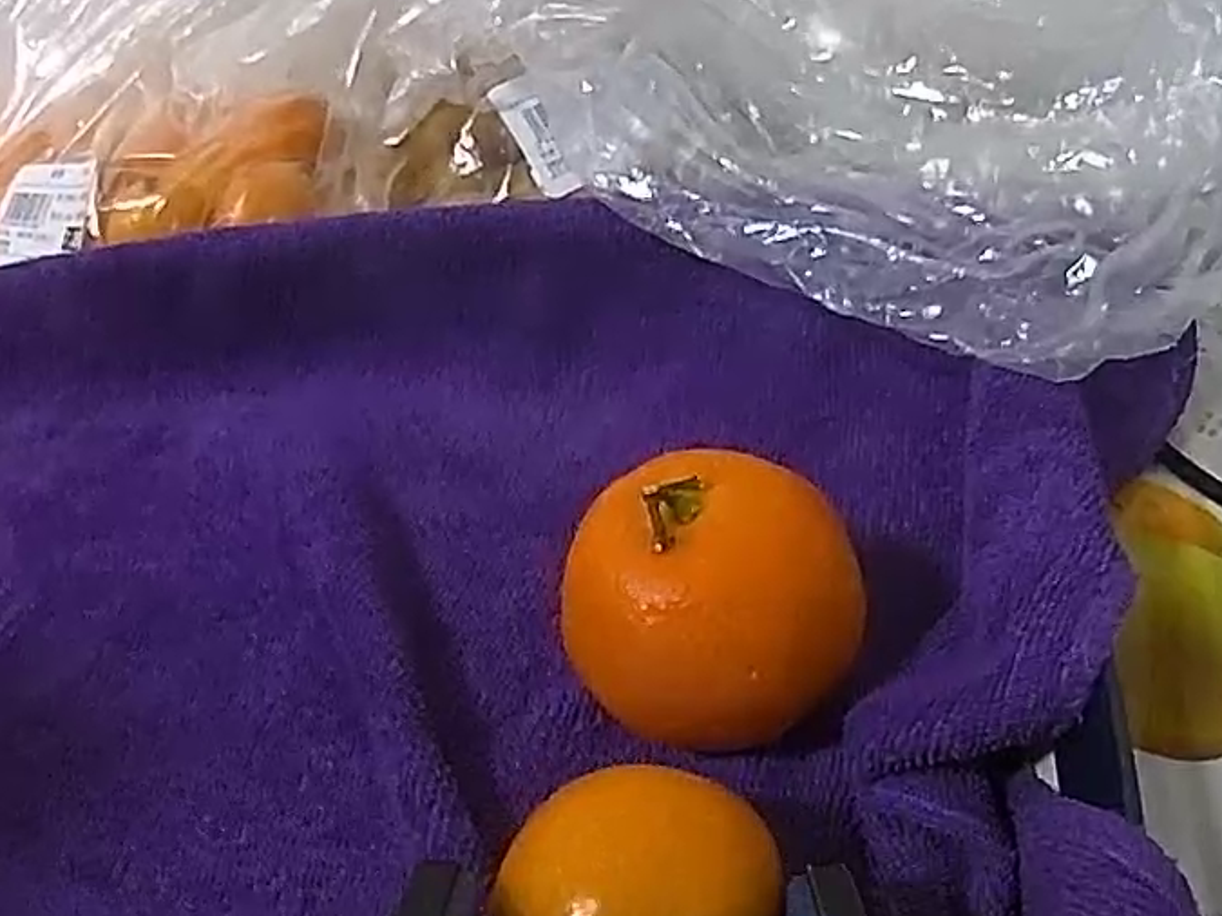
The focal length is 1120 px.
Determine whether the smooth round orange at (714, 609) is narrower than 7 cm.
Answer:
yep
Looking at this photo, what's the depth of the smooth round orange at (714, 609) in centimeters? Use a full sentence.
Answer:
The camera sees the smooth round orange at (714, 609) at a depth of 14 cm.
Can you tell how far the purple towel is from the camera in centimeters? Use a full sentence.
Answer:
From where the picture was taken, the purple towel is about 19 cm away.
